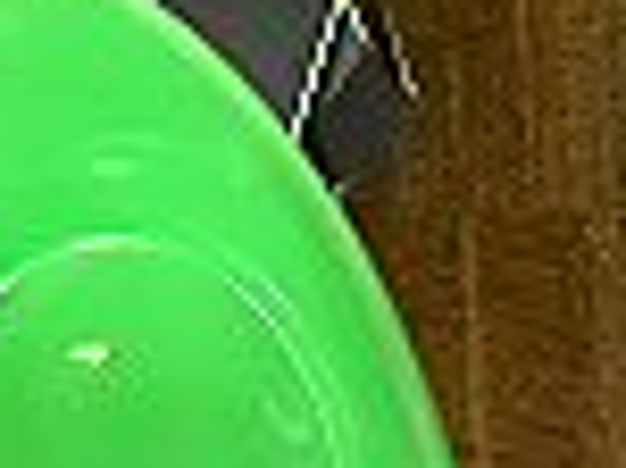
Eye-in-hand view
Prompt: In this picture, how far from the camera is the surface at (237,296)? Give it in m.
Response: 0.176 meters

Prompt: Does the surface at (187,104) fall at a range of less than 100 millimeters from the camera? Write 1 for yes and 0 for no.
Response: 0

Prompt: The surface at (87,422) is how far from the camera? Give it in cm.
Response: 18.0 centimeters

